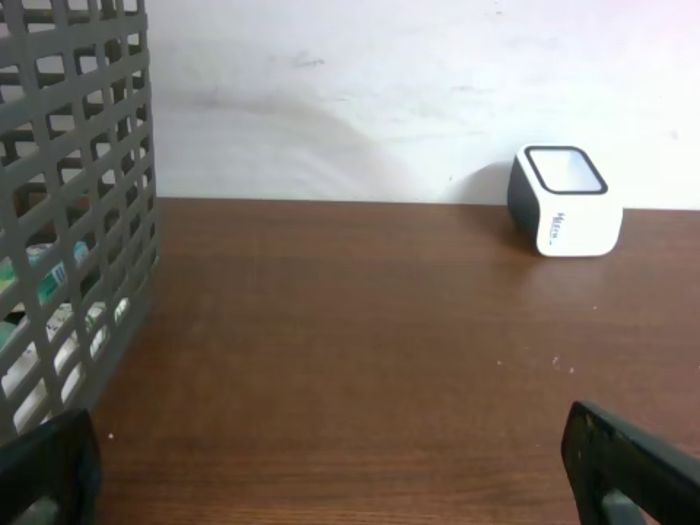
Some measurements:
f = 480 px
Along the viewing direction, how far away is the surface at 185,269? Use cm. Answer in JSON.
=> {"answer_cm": 46.7}
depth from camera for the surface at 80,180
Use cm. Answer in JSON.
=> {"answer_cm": 26.1}
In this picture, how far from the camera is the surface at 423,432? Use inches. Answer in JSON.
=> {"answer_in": 12.1}
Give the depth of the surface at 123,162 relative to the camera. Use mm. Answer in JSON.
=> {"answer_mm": 328}
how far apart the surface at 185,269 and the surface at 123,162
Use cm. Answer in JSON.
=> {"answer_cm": 15.9}
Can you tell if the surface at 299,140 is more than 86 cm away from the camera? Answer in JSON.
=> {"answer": false}
